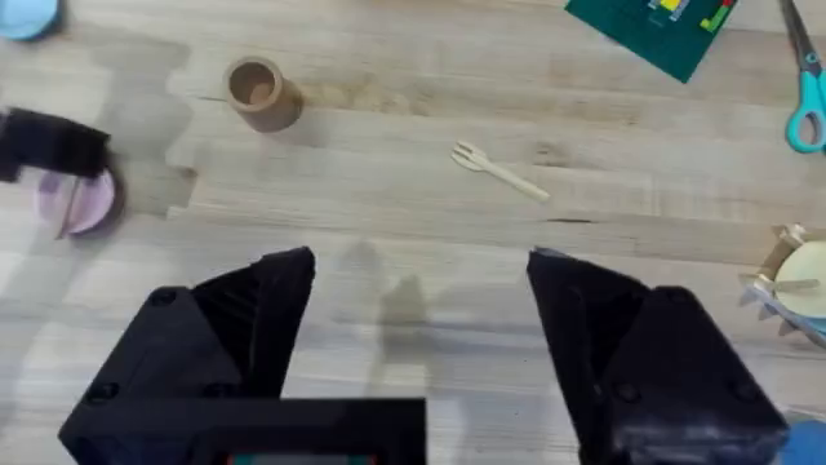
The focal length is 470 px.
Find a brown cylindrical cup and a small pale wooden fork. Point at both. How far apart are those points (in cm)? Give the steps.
Brown cylindrical cup: at (262, 96), depth ≈ 48.6 cm
Small pale wooden fork: at (466, 155), depth ≈ 50.5 cm
Difference across the image ≈ 22.0 cm
Depth difference = 50.5 − 48.6 = 1.9 cm
Straight-line distance = √(difference across the image² + depth difference²) = √(22.0² + 1.9²) = 22.1 cm
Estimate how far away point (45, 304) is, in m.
0.470
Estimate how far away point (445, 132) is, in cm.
51.0
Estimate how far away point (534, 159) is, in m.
0.509
